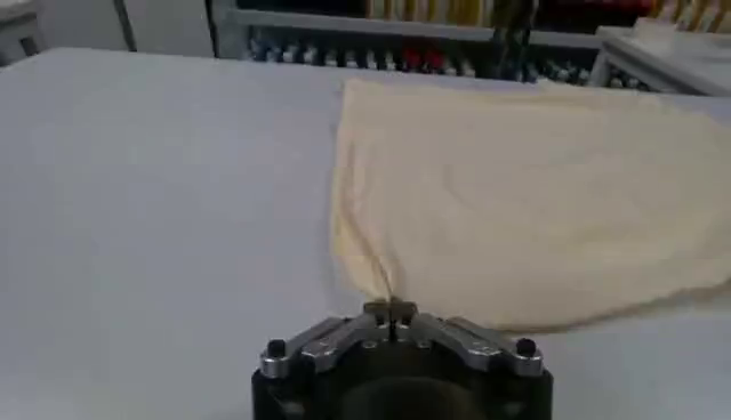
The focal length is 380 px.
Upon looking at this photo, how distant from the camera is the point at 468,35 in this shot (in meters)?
1.27

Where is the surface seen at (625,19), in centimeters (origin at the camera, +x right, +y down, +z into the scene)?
(88.6, -66.8, 128.0)

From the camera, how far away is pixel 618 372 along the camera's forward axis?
0.22 meters

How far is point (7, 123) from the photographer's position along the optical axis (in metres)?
0.40

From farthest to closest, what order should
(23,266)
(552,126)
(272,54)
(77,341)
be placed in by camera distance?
(272,54), (552,126), (23,266), (77,341)

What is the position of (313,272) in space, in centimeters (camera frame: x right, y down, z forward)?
(-3.7, 4.0, 26.6)

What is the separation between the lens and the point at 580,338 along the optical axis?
0.24m

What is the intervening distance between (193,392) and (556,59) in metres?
1.67

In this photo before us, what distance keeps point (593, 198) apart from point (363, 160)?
23.0cm

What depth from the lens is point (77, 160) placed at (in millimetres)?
354

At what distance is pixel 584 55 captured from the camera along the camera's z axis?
4.756ft

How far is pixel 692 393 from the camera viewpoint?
8.49 inches

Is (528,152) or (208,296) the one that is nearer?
(208,296)

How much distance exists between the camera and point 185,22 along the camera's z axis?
5.770 feet

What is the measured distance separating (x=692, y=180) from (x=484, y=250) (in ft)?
0.99

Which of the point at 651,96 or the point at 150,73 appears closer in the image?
the point at 150,73

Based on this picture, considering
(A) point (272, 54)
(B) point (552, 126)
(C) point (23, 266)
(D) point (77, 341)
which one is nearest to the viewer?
(D) point (77, 341)

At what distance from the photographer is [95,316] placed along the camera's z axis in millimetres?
225

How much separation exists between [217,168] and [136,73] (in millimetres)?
308

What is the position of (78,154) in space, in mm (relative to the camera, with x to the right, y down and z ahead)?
(-280, -59, 363)

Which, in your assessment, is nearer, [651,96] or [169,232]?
[169,232]

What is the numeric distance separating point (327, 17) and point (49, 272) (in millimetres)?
1167

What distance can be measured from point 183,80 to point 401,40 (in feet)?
3.57
